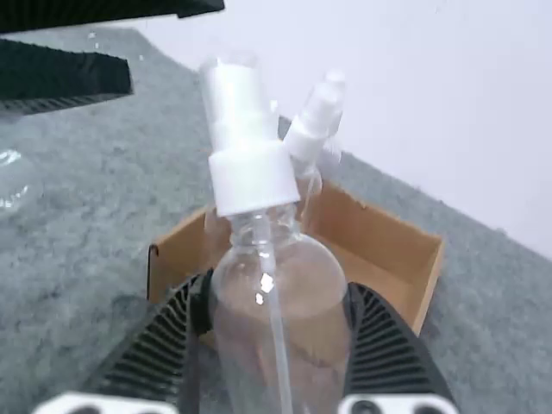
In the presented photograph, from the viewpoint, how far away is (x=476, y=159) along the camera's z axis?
1.451 ft

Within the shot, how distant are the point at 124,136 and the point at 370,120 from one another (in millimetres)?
296

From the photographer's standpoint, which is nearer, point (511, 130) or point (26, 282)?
point (26, 282)

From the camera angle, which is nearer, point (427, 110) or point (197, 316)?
point (197, 316)

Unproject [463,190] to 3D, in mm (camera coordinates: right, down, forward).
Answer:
(226, -21, 462)

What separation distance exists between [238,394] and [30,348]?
16.2cm

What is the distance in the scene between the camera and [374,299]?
0.111 meters

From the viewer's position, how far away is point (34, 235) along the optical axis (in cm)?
29.0

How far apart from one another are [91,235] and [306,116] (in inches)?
7.54

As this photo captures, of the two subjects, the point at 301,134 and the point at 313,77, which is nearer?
the point at 301,134

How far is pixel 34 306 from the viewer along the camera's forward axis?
0.242 m

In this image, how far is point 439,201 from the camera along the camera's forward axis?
464 millimetres

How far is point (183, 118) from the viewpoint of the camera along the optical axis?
1.585 ft

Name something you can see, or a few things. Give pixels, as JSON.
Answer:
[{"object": "box floor", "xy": [385, 285]}]

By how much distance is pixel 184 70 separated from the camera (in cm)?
60.2

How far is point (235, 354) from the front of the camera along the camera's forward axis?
0.379 feet

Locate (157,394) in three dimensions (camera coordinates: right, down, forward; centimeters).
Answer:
(-2.4, 3.8, 8.0)
